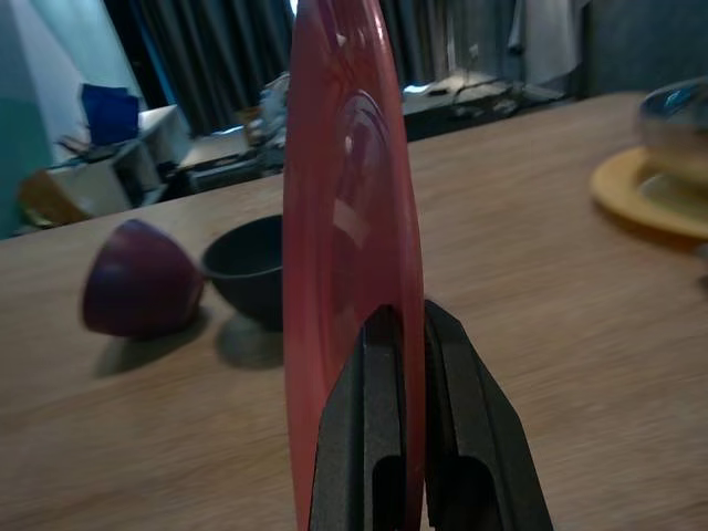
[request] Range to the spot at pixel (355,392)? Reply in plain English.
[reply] Somewhere near 75 millimeters.
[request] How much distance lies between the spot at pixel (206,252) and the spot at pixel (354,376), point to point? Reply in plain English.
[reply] Looks like 271 millimeters.
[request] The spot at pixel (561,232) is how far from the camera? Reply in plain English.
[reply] Depth: 348 millimeters.
